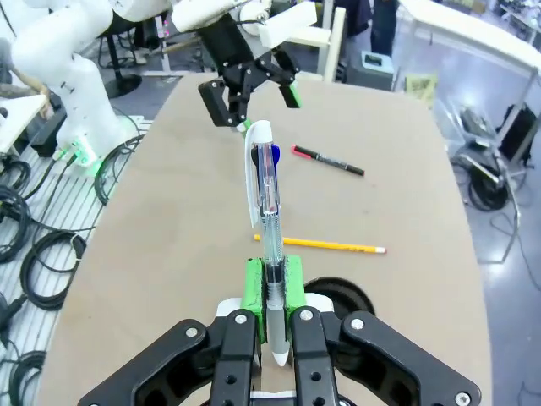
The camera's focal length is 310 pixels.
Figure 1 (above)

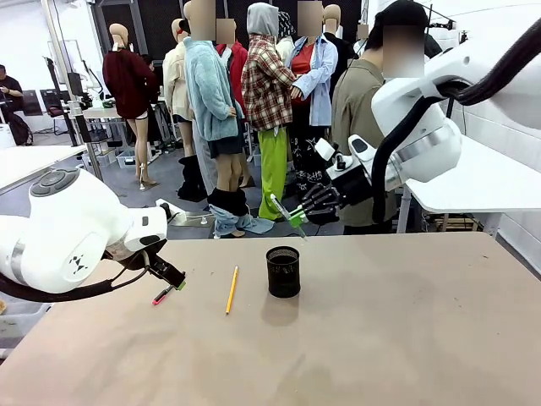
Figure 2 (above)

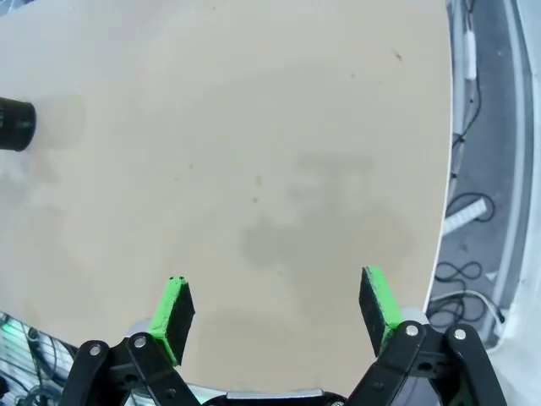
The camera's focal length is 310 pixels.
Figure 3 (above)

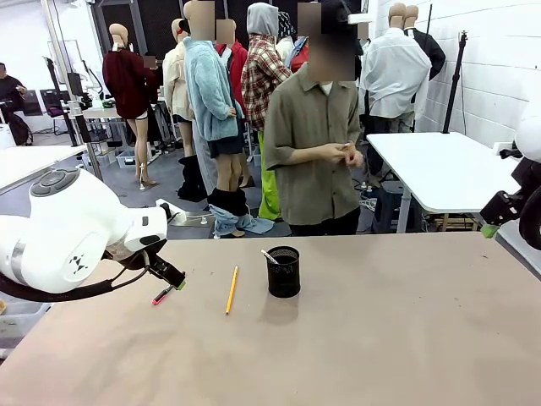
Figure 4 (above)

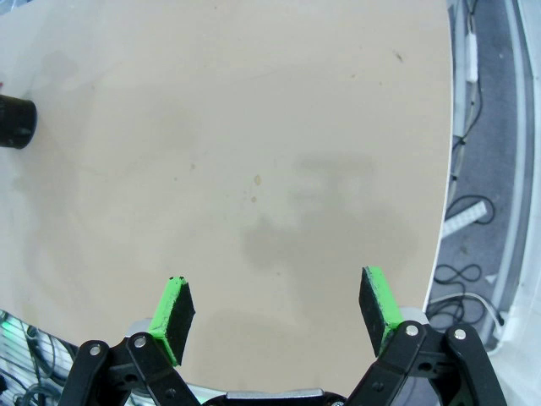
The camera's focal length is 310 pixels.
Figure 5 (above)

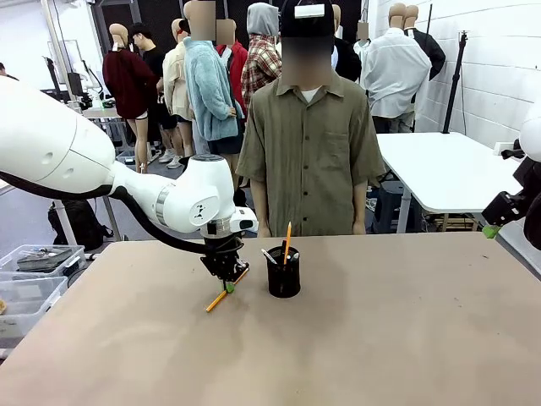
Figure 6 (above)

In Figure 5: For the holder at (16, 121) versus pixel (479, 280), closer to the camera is the holder at (16, 121).
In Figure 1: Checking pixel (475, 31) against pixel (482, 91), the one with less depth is pixel (475, 31).
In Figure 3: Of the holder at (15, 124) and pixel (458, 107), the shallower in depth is the holder at (15, 124).
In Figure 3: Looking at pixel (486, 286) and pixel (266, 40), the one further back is pixel (486, 286).
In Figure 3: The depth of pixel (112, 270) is 1.2 ft.
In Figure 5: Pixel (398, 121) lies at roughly 1.1 ft from the camera.
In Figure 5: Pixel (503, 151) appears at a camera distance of 3.6 ft.
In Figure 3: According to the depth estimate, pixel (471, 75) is 3.5 ft from the camera.
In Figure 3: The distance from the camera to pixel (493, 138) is 3.6 ft.
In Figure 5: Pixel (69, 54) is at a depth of 1.1 ft.
